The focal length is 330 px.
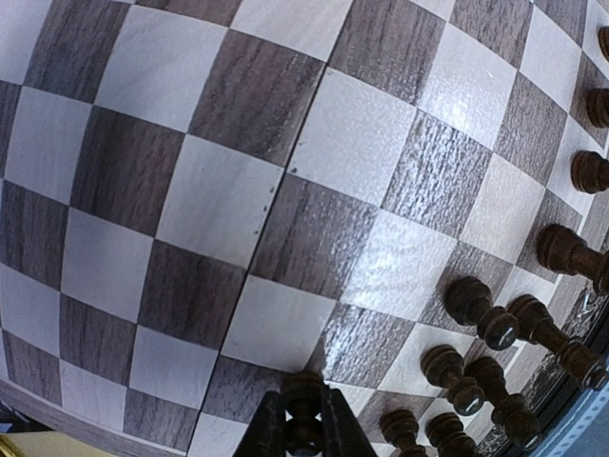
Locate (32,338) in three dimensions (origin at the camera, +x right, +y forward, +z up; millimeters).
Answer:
(-100, 91, -41)

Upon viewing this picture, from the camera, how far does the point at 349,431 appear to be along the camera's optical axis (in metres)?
0.066

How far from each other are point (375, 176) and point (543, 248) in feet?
0.240

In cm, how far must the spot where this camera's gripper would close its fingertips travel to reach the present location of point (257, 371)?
1.9

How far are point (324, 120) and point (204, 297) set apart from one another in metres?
0.061

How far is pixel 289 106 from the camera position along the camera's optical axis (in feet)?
0.265

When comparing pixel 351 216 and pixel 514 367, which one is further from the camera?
pixel 514 367

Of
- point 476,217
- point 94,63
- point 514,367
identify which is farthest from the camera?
point 514,367

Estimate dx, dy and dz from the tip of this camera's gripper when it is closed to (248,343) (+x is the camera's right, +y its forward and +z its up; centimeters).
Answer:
(-1.7, 0.6, 1.8)

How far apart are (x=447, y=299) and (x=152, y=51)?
11.7 centimetres

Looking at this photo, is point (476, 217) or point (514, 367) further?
point (514, 367)

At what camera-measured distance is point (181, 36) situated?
0.238ft

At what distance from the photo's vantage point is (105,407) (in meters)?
0.102

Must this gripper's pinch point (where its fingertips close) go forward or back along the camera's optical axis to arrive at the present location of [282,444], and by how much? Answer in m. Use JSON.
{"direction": "back", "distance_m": 0.029}

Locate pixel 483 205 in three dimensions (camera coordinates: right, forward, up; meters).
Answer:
(0.060, 0.093, 0.008)

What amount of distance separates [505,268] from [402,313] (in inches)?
1.68

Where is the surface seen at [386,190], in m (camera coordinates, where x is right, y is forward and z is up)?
(0.025, 0.089, 0.011)

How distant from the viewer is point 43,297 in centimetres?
8.8

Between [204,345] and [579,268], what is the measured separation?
0.129 m

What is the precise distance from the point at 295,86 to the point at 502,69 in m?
0.068

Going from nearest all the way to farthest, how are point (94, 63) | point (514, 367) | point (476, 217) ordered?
point (94, 63) → point (476, 217) → point (514, 367)

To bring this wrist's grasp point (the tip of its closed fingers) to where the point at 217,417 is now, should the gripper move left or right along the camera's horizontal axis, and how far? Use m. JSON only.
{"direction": "left", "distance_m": 0.032}

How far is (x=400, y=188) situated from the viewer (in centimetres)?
8.9

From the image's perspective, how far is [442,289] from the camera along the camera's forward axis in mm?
99

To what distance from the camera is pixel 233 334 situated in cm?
9.7

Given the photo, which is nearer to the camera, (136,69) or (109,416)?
(136,69)

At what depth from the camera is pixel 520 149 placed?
89 millimetres
